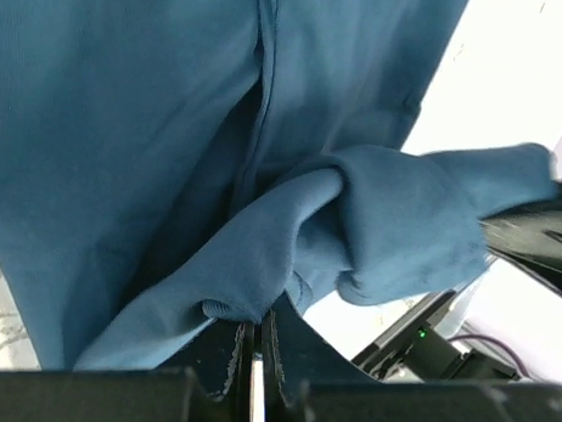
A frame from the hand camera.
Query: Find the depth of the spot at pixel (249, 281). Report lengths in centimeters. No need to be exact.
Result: The spot at pixel (249, 281) sits about 12 cm away.
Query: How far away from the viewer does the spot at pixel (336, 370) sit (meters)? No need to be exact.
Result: That's 0.08 m.
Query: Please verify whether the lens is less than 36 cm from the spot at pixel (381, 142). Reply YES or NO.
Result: YES.
